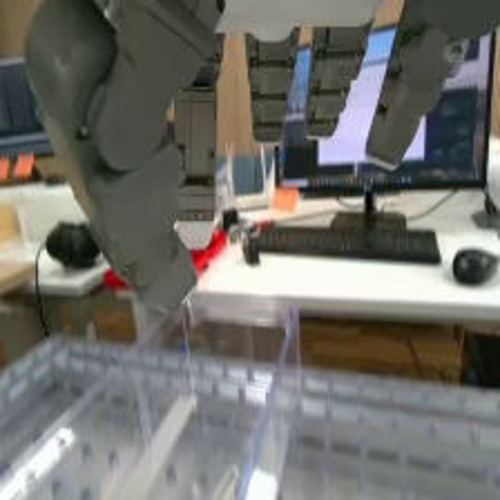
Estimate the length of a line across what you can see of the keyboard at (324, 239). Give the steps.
Physical span ≈ 42.4 cm
Opposite edges: (260, 235), (438, 248)
Span in the image = √((438 − 260)² + (248 − 235)²) = 178 px
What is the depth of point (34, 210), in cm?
111.2
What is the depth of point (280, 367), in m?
0.182
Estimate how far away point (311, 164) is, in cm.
90.4
